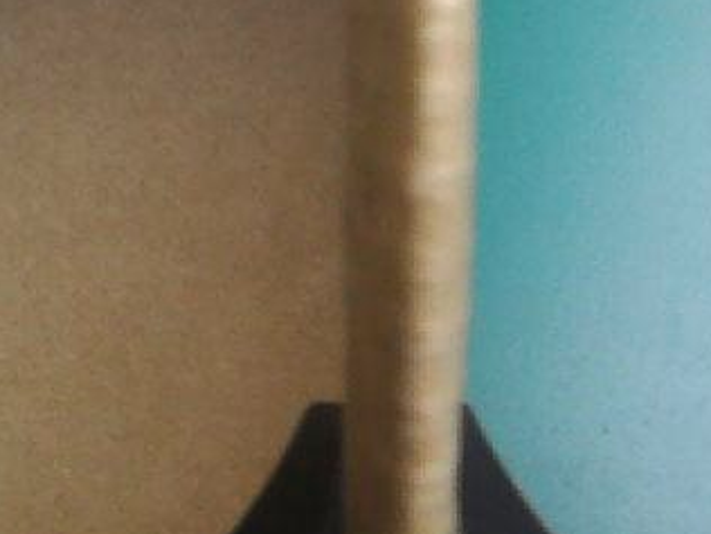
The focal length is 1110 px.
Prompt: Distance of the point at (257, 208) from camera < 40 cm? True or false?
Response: true

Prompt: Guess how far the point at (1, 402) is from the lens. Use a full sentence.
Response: The point at (1, 402) lies at roughly 16.5 cm from the camera.

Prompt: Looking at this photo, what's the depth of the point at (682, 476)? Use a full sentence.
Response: Looking through the camera, the point at (682, 476) is about 38.1 cm away.

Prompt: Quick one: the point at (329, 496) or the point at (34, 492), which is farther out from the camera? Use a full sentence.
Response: Between the point at (34, 492) and the point at (329, 496), the one lying at greater depth is the point at (34, 492).

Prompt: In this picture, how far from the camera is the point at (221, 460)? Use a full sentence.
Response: The distance between the lens and the point at (221, 460) is 16.4 cm.

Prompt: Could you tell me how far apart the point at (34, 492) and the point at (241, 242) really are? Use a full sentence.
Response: A straight line from the point at (34, 492) to the point at (241, 242) would be 4.9 cm long.

